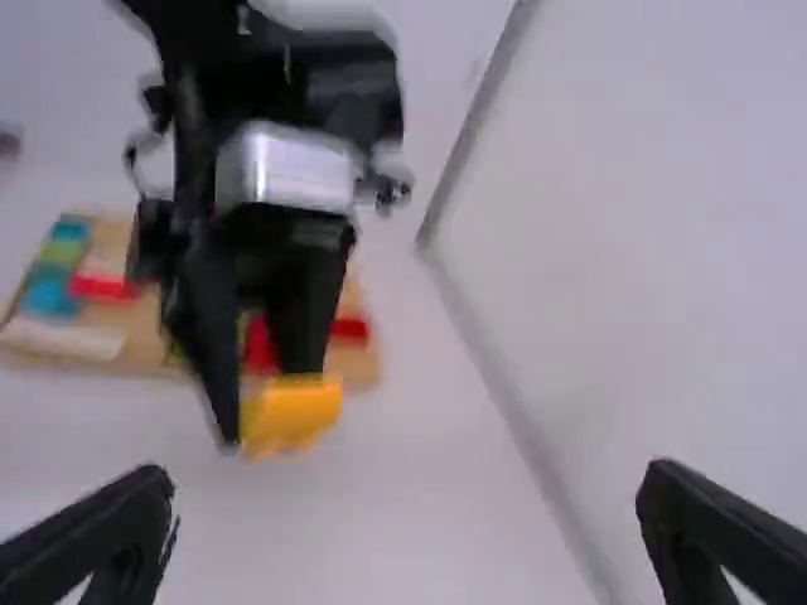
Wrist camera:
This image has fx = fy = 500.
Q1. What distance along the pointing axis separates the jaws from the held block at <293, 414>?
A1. 2.9 inches

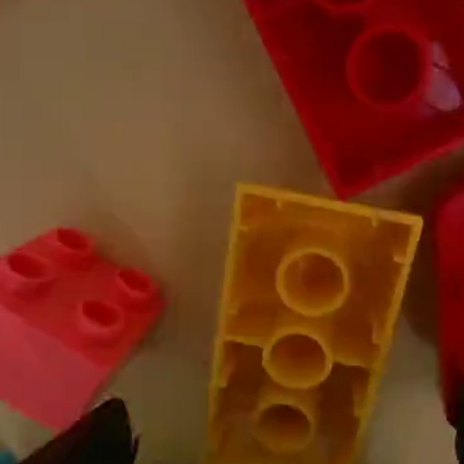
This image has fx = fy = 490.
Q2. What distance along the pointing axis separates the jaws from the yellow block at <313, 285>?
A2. 0.3 inches

